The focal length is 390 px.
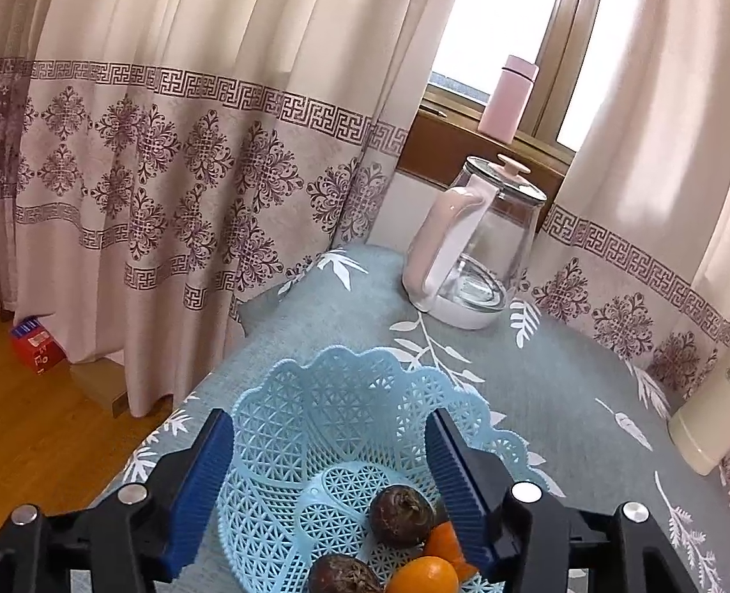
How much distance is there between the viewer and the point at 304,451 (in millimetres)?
230

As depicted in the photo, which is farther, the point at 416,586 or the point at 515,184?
the point at 515,184

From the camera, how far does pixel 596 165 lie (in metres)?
0.509

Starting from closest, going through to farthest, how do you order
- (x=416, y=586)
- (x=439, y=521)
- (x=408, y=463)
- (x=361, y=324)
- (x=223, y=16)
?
1. (x=416, y=586)
2. (x=439, y=521)
3. (x=408, y=463)
4. (x=361, y=324)
5. (x=223, y=16)

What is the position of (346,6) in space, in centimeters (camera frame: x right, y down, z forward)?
(-1.6, -46.1, 49.8)

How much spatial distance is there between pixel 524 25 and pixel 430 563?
35.13 inches

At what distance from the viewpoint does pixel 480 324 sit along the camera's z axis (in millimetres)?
487

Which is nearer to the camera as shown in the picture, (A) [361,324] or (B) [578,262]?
(A) [361,324]

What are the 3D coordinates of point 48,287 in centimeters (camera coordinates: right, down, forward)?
(-94.4, -4.2, 90.0)

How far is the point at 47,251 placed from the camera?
2.764 feet

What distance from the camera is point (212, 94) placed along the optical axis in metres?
0.593

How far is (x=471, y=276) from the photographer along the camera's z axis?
49.5 centimetres

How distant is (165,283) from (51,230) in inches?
18.40

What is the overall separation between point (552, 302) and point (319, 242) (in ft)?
1.399

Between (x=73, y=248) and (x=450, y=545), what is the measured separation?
1.070 meters

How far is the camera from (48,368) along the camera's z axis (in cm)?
91.2

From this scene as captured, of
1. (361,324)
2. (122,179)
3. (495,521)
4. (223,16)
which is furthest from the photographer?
(122,179)

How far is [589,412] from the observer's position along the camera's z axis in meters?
0.411

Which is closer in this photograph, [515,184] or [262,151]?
[515,184]

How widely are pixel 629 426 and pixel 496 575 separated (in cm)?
49.8

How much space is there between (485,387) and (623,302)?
1.414 ft

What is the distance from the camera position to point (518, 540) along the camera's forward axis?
0.210 ft

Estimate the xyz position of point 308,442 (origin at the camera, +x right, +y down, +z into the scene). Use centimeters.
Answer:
(-3.5, 9.2, 23.4)
